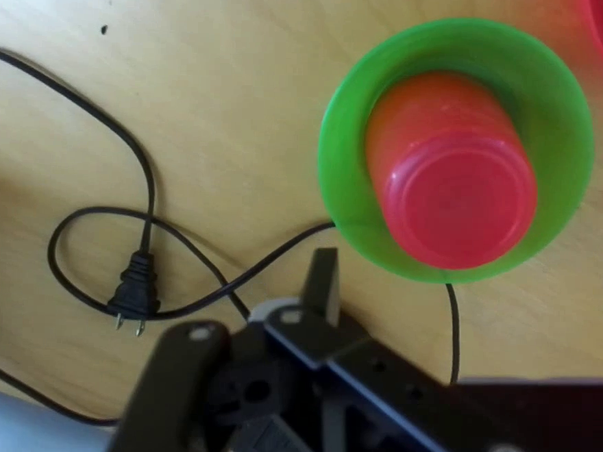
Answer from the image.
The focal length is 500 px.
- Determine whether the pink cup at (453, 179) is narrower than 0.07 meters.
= Yes
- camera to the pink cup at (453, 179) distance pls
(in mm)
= 178
